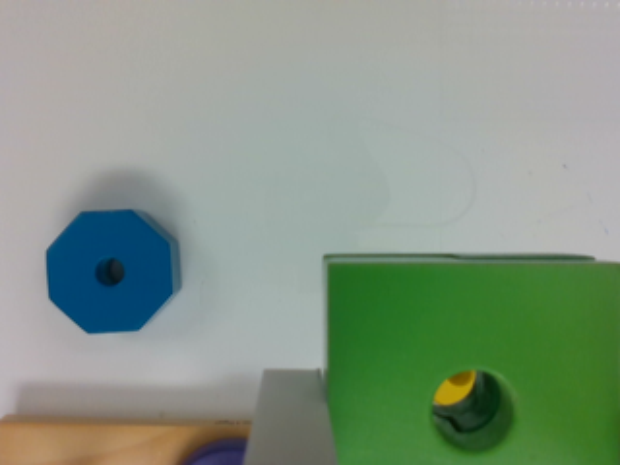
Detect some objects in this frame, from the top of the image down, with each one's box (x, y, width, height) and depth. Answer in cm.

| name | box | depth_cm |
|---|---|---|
| blue octagonal block | [46, 209, 134, 124] | 35.9 |
| wooden board | [0, 417, 250, 48] | 34.9 |

